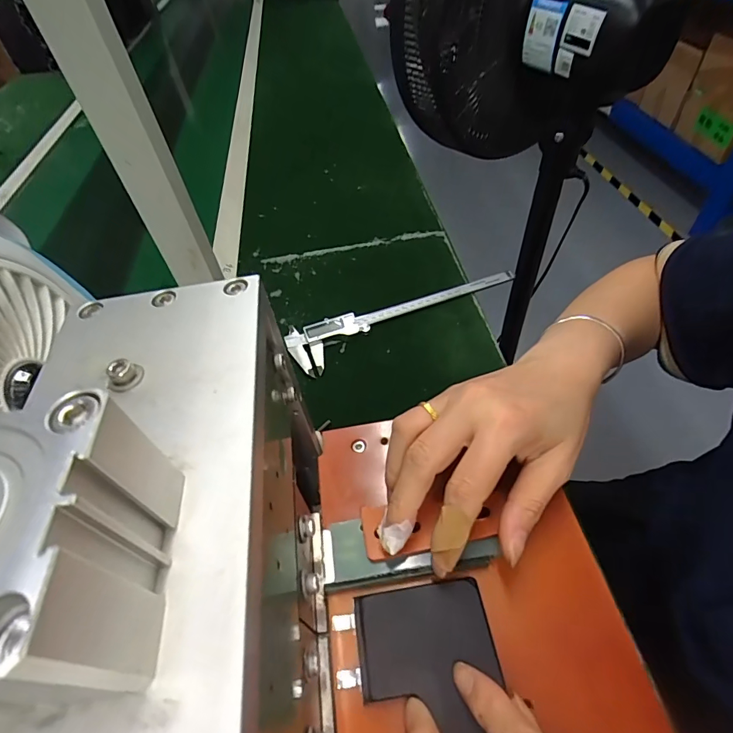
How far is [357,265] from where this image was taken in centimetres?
58.0

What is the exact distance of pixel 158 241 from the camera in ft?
1.44

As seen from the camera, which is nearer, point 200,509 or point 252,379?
point 200,509

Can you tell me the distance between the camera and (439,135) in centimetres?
59.3

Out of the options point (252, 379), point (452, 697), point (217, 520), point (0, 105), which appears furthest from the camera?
point (0, 105)

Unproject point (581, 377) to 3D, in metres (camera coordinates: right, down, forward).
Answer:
(0.126, 0.006, 0.250)

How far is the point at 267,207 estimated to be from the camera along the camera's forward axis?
95.4 cm

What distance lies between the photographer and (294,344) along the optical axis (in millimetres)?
482

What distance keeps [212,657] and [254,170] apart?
1018 mm

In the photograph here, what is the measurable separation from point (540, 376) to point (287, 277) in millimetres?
407

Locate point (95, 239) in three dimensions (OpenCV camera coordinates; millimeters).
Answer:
(-449, -212, 714)

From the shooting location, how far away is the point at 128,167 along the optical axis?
384mm

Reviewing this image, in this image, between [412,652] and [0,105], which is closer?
[412,652]

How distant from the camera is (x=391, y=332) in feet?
1.59

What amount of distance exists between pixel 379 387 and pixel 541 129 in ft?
1.46

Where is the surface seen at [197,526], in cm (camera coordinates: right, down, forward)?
(-4.5, 4.2, 11.5)

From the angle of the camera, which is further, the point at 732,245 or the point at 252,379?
the point at 732,245

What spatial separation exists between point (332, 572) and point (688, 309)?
0.30m

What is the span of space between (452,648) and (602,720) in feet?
0.22

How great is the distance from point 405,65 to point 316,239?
1.646 ft

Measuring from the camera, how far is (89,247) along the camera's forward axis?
2.363 feet

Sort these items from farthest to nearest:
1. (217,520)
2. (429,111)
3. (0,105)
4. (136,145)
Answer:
(0,105)
(429,111)
(136,145)
(217,520)

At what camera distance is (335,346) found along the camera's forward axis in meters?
0.48
